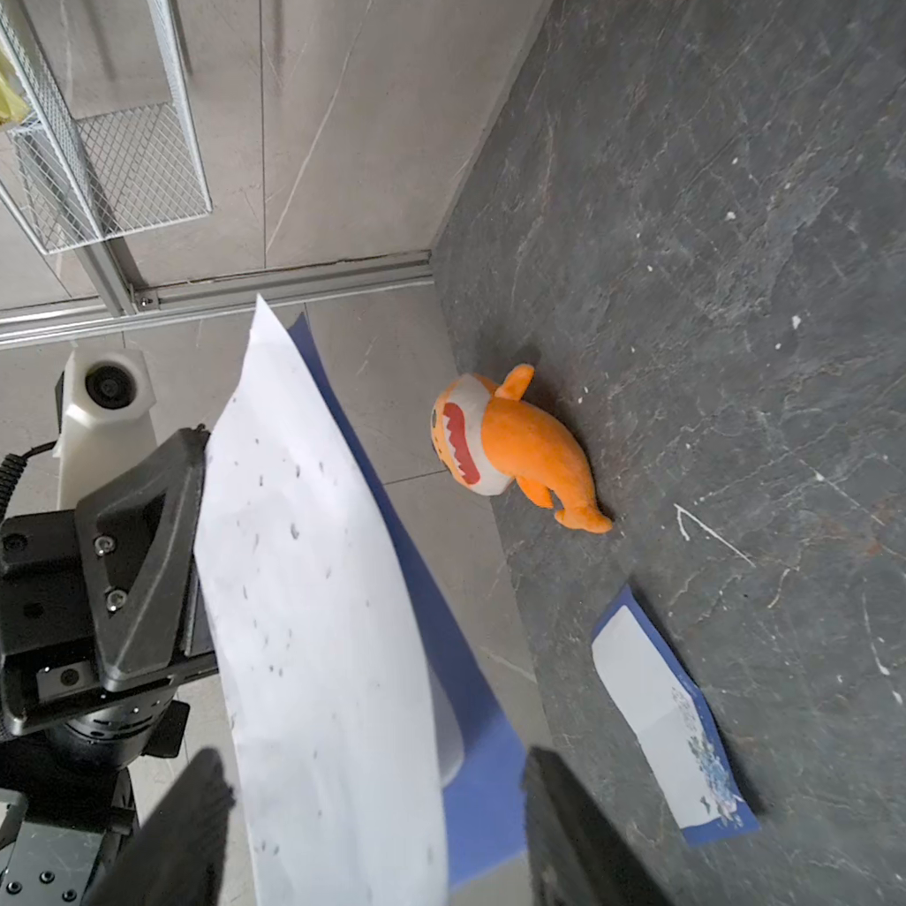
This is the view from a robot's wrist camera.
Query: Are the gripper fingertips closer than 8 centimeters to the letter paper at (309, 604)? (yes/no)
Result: Yes
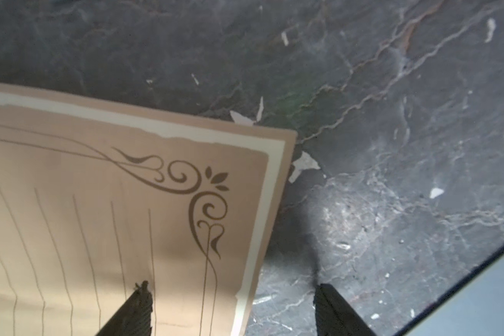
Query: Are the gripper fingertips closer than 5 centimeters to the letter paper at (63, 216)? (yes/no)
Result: No
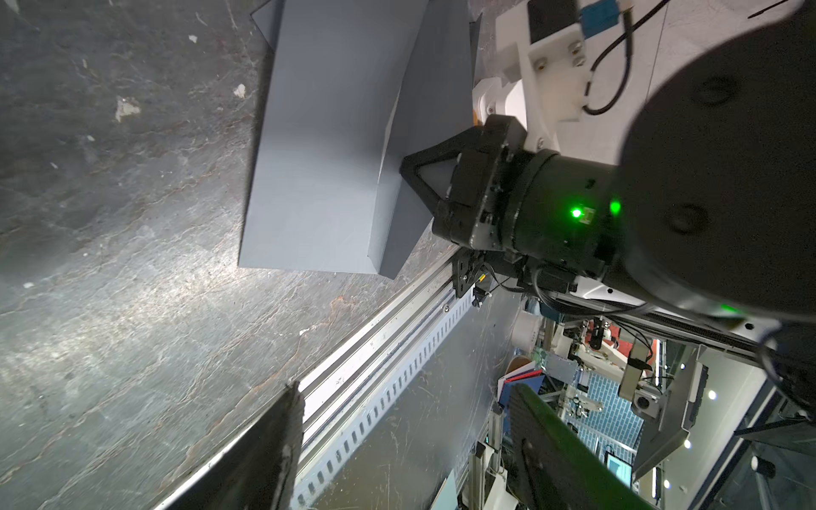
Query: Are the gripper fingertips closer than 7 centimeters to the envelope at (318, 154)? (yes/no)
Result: No
